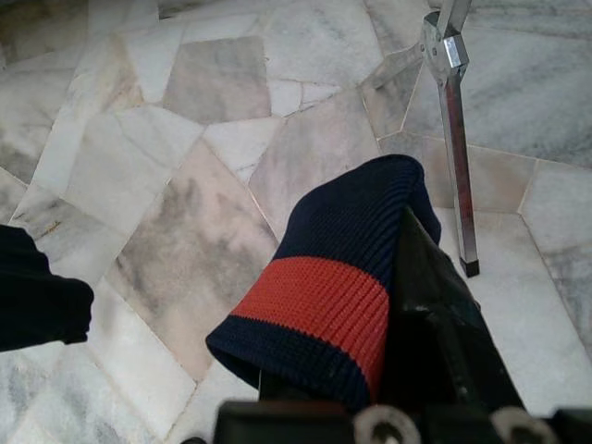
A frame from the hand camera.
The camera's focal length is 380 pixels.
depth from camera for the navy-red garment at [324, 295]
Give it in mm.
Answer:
Around 59 millimetres.
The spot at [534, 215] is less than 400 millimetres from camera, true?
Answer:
No.
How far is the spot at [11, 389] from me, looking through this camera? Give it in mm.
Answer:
Around 763 millimetres.
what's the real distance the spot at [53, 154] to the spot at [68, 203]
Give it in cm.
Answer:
Around 16 centimetres.
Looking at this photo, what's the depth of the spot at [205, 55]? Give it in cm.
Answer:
Around 95 centimetres.
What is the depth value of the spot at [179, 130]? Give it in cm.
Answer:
Around 89 centimetres.
